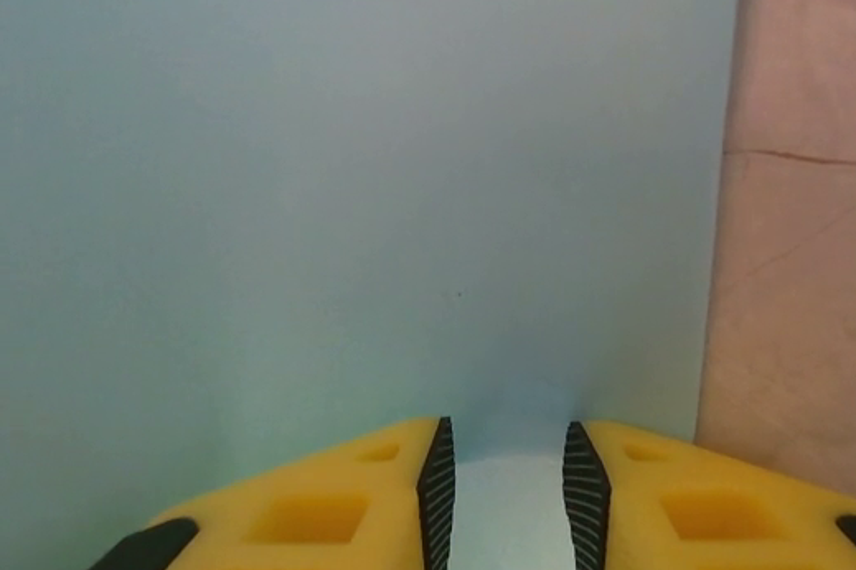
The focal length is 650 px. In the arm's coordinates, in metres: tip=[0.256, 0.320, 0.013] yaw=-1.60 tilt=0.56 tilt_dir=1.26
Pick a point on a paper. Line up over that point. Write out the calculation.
Paper: pixel (358, 86)
Where the gripper would land: (513, 449)
Gap right in the image ≈ -0.019 m
Gap up in the image ≈ 0.051 m
Image right, in the arm's axes = (cos(yaw), sin(yaw)) = (cos(-1.60), sin(-1.60)) = (-0.029, -1.000)
Image up, in the arm's axes = (-sin(yaw), cos(yaw)) = (1.000, -0.029)
Move = gap right · image right + gap up · image up = -0.019 · (-0.029, -1.000) + 0.051 · (1.000, -0.029) = (0.052, 0.018) m
Goal = tip + move = (0.256, 0.320) + (0.052, 0.018) = (0.308, 0.338) m
Length of the move = √(0.052² + 0.018²) = 0.055 m
Lined up to begin with (within 0.02 m)? 0.055 ≥ 0.02, so no
